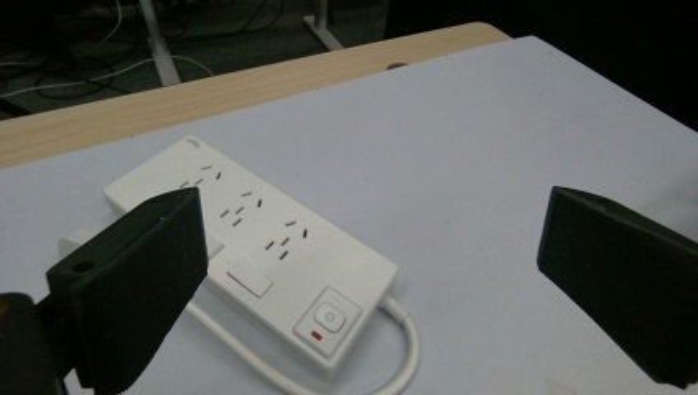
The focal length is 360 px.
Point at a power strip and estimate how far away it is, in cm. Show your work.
Pixel: (293, 270)
Endpoints: (214, 290), (279, 190)
Span in the image = √((279 - 214)² + (290 - 190)²) = 119 px
Actual span ≈ 8.7 cm
Depth = focal length · actual span / span in the image = 360 · 8.7 / 119 = 26.3 cm
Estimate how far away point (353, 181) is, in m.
0.329
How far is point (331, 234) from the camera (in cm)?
26.2
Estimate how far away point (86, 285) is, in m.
0.056
